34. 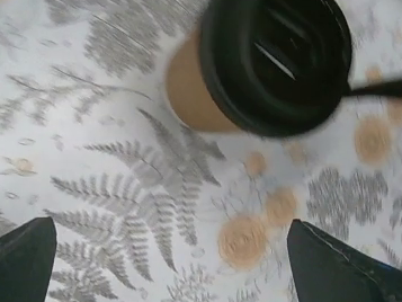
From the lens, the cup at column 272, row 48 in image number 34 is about 21 centimetres away.
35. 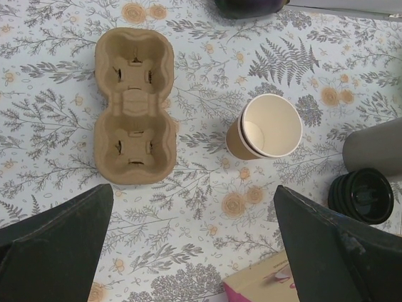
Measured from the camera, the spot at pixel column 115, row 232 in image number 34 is 28 centimetres away.
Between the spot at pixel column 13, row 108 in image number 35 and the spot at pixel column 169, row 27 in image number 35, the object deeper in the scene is the spot at pixel column 169, row 27 in image number 35.
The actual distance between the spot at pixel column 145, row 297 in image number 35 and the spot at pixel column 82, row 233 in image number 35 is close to 33 centimetres.
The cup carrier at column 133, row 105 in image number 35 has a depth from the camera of 37 centimetres.
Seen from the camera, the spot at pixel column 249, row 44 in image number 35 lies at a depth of 52 centimetres.
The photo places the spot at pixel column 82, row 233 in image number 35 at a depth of 11 centimetres.
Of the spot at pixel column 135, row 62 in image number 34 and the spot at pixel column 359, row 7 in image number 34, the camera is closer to the spot at pixel column 135, row 62 in image number 34.
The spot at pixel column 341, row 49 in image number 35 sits 57 centimetres from the camera.
